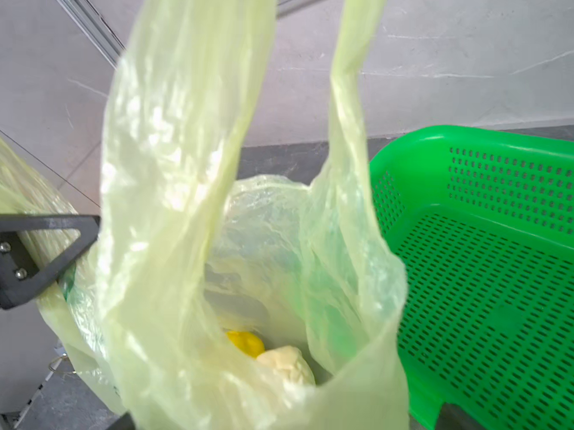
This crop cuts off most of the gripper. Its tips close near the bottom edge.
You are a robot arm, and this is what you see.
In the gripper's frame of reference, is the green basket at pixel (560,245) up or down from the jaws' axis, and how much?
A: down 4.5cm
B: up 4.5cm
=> A
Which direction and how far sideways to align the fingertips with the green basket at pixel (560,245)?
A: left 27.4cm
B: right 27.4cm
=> B
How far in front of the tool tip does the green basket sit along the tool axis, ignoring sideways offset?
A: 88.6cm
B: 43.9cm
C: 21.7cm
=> C
